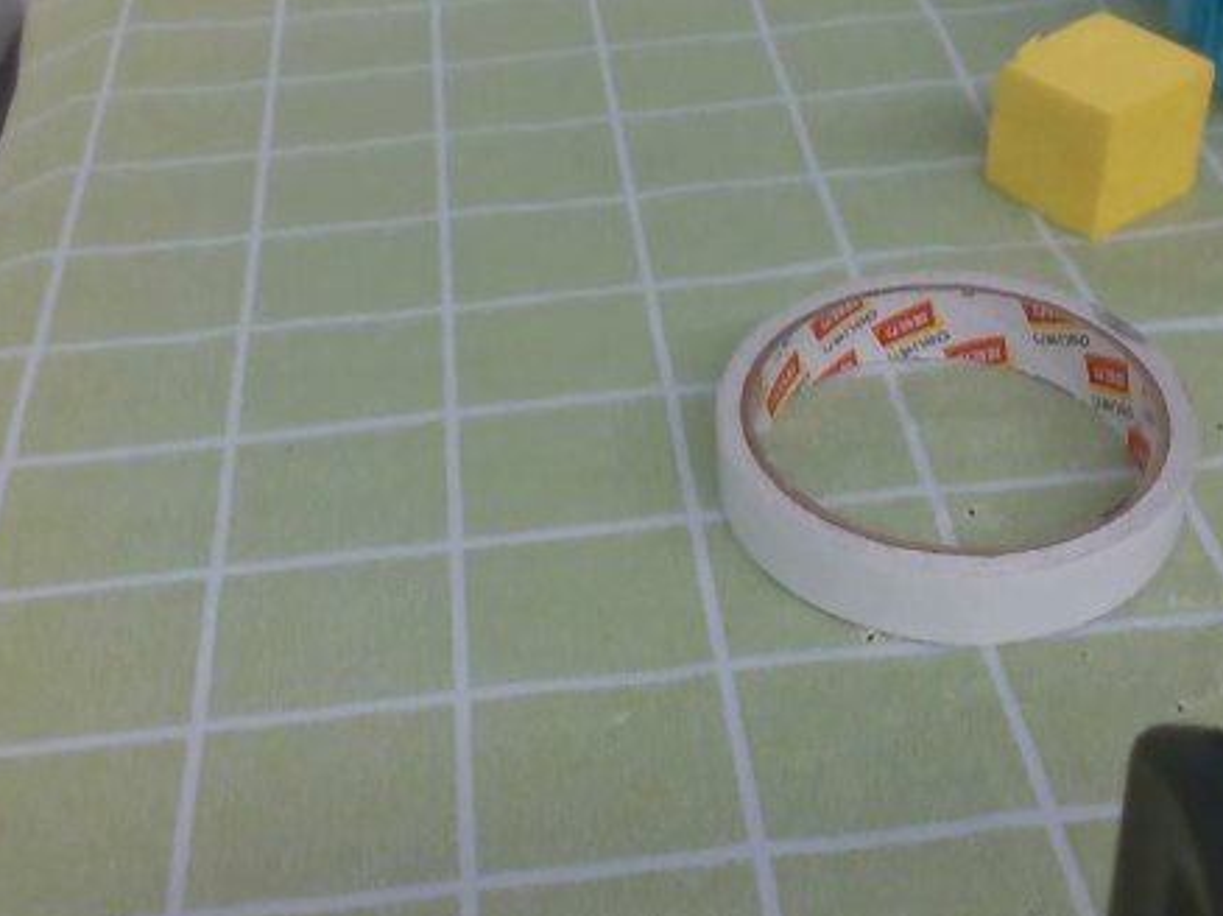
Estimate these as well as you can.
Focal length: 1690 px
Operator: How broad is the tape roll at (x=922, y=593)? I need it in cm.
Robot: 9.1
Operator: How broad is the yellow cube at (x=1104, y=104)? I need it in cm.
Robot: 5.4
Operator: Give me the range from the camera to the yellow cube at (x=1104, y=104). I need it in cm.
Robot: 39.4
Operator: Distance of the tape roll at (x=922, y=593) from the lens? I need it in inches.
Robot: 12.3
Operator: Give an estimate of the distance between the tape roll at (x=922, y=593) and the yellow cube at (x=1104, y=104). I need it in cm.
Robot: 14.5
